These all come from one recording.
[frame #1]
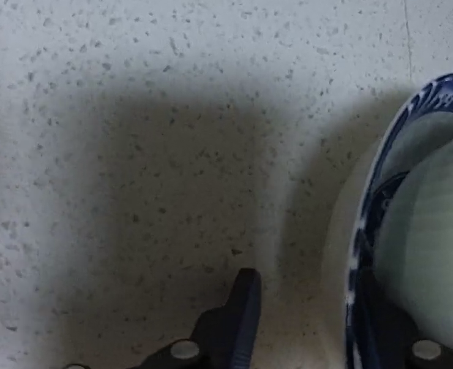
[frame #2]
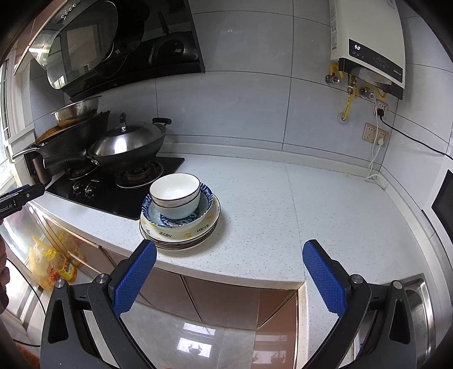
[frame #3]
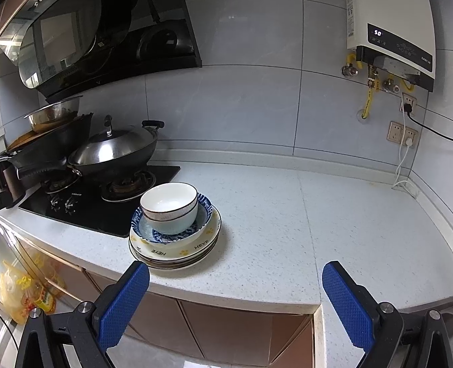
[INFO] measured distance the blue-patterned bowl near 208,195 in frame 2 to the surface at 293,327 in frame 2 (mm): 421
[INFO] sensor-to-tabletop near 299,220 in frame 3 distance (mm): 529
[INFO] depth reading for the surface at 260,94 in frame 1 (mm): 130
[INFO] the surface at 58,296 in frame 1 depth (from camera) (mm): 98
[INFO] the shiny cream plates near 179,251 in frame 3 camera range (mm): 357
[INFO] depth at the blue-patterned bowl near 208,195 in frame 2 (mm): 426
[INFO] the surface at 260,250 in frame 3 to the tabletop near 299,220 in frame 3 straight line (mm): 163
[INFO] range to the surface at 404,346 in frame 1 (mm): 67
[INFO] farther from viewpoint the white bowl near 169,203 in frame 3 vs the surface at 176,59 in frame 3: surface at 176,59 in frame 3
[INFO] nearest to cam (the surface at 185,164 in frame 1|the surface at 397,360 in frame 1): surface at 397,360 in frame 1
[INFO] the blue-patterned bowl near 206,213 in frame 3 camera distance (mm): 434
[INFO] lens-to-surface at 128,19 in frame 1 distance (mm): 115
